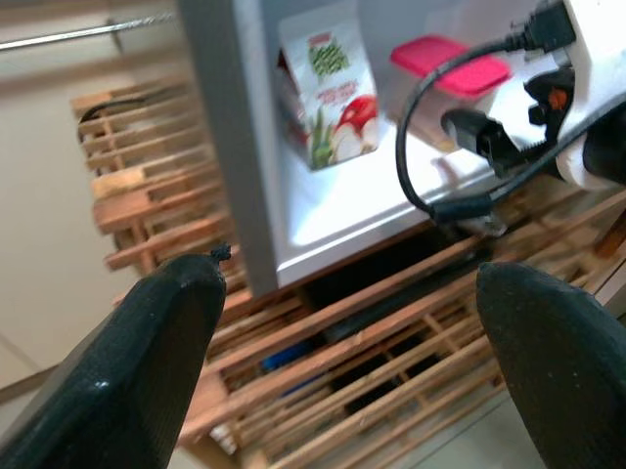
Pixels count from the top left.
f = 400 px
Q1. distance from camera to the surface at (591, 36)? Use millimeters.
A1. 187

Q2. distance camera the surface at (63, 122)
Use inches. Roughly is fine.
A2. 22

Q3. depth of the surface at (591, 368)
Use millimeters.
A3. 62

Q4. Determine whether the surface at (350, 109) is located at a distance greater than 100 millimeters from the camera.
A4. yes

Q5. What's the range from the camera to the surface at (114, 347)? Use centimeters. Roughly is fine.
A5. 6

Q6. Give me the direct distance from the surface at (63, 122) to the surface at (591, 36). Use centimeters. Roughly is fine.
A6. 61

